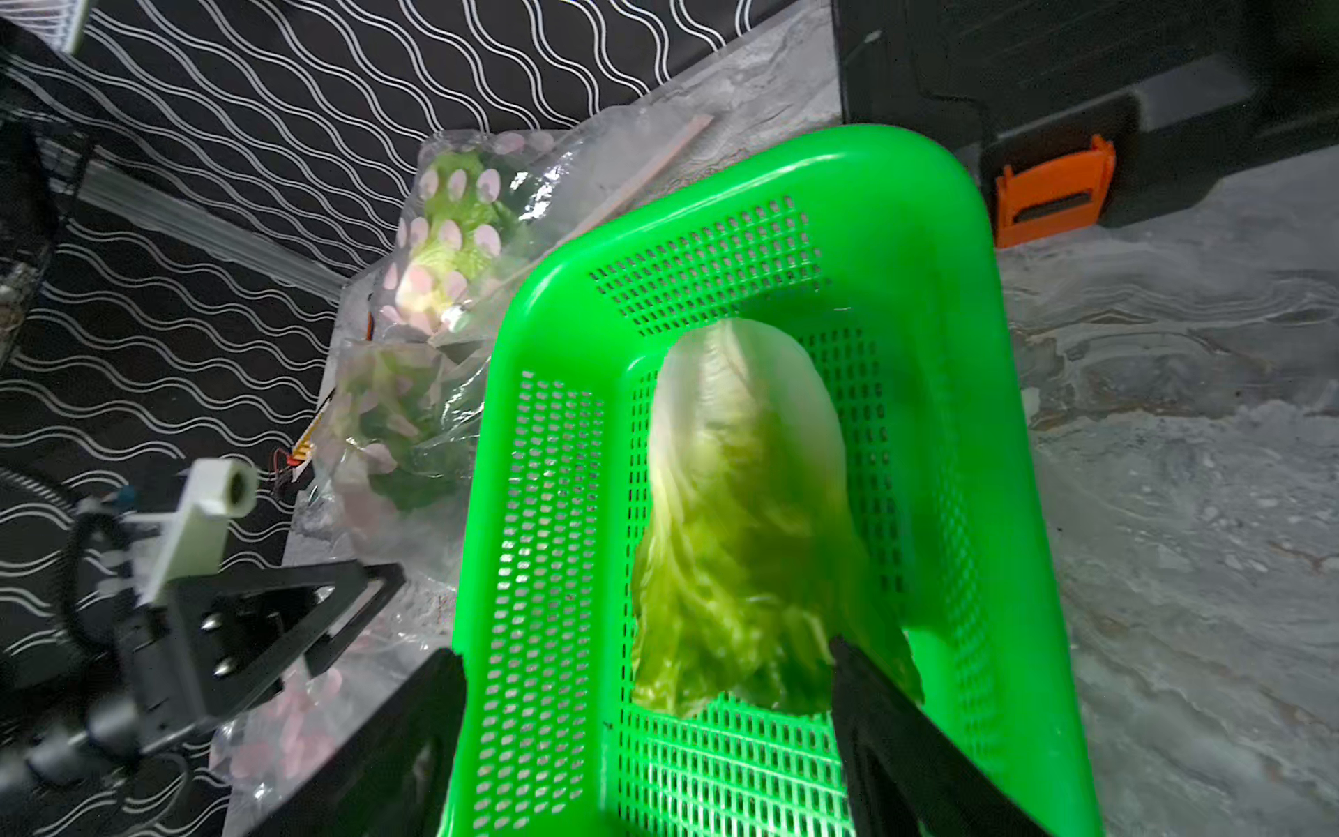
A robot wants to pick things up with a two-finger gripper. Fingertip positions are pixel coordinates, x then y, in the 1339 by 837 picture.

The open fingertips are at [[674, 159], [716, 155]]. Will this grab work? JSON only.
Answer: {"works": true}

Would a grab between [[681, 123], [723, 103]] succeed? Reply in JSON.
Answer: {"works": false, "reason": "slips"}

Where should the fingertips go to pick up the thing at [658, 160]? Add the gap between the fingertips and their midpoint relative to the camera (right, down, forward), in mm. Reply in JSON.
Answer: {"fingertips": [[685, 110], [696, 193]], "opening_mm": 83, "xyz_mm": [33, -196, 380]}

